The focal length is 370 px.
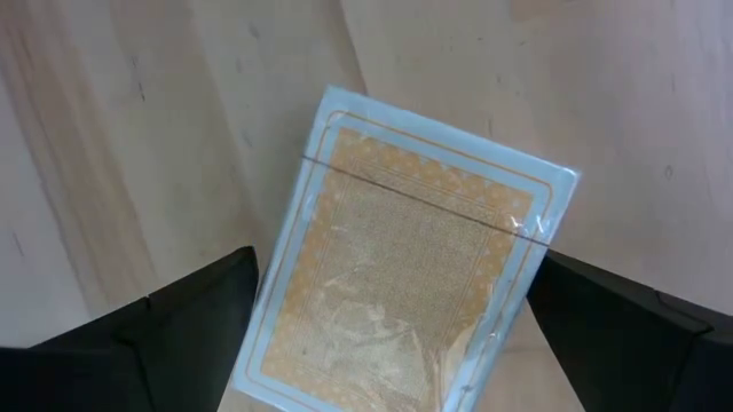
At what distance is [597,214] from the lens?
0.114 metres

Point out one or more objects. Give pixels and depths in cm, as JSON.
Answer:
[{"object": "card pack", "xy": [400, 275], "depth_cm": 8.7}]

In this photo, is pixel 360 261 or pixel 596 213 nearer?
pixel 360 261

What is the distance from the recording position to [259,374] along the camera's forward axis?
3.79 inches

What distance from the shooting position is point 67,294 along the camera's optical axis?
0.143 m

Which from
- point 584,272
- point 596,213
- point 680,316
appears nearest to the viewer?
point 680,316

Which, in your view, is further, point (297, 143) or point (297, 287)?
point (297, 143)

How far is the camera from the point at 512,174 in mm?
81

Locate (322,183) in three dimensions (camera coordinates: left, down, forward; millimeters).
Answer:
(10, -4, 87)

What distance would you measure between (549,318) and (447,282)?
37 millimetres

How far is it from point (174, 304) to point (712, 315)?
0.100 metres

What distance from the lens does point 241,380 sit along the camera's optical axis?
0.097m

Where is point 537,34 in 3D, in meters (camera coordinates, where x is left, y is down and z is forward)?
(-0.051, -0.049, 0.109)

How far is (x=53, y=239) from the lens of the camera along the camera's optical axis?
141mm

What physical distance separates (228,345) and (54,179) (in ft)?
0.344

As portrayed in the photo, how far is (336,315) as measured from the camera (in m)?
0.091

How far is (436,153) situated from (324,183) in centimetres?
2.6

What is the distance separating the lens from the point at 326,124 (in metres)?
0.084
